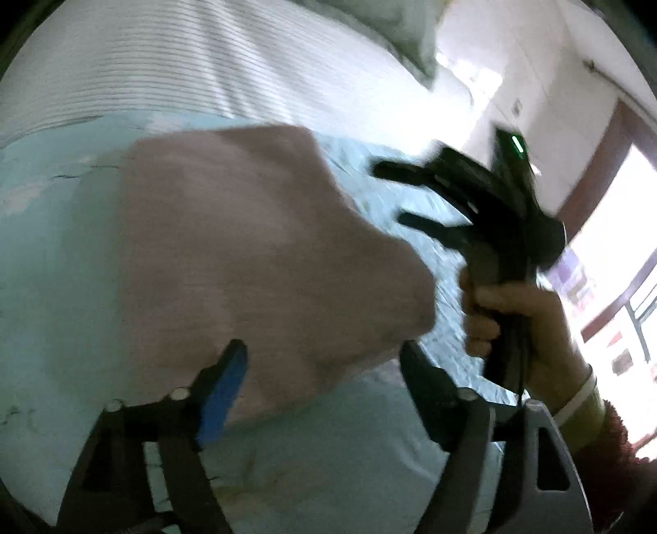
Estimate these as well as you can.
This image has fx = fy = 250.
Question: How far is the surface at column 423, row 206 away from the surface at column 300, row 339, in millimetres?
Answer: 346

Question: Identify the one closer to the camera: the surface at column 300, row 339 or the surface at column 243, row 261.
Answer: surface at column 300, row 339

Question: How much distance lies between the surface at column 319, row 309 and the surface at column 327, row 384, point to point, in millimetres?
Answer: 54

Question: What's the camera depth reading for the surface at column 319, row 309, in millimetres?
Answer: 177

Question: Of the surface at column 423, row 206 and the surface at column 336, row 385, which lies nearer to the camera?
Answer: surface at column 336, row 385

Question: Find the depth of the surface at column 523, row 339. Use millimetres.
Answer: 123

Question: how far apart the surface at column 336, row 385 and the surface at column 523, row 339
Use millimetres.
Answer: 126

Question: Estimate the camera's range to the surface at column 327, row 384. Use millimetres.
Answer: 143

